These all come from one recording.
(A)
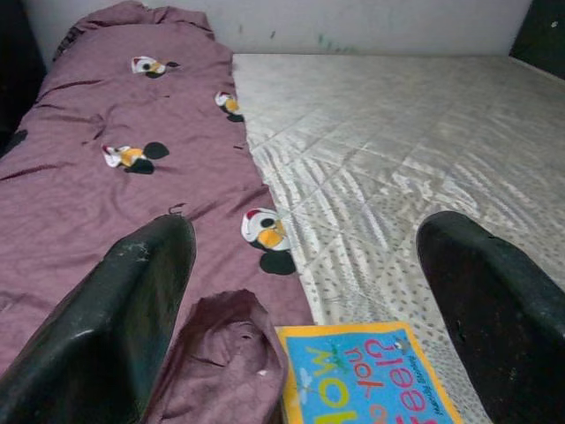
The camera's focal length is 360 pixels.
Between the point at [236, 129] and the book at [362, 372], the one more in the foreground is the book at [362, 372].
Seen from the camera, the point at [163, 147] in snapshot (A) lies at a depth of 72.7 cm.
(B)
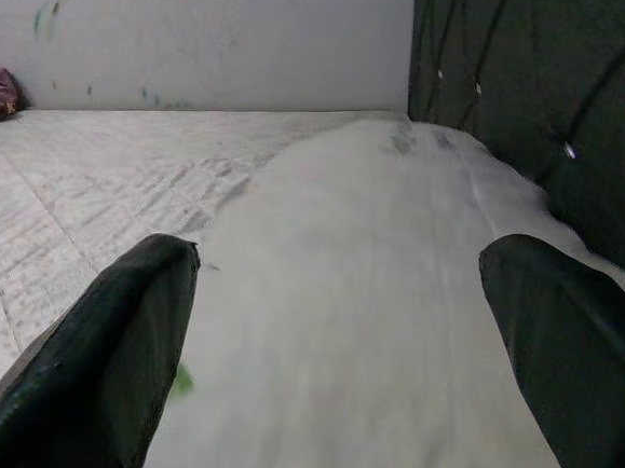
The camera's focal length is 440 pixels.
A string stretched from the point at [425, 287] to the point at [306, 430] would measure 8.5 cm.
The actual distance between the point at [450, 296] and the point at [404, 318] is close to 2.6 cm.
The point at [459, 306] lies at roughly 20.0 cm from the camera.
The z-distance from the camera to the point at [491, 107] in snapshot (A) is 107.2 cm.
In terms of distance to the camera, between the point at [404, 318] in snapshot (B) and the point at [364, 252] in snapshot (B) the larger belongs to the point at [364, 252] in snapshot (B).
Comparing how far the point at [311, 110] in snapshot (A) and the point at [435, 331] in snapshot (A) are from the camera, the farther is the point at [311, 110] in snapshot (A).
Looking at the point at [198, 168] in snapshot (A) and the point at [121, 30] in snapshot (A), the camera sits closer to the point at [198, 168] in snapshot (A).
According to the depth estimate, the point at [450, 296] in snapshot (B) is 20.6 cm from the camera.
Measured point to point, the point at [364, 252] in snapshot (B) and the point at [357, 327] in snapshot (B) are 5.3 cm apart.
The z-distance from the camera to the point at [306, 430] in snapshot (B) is 17.2 cm.
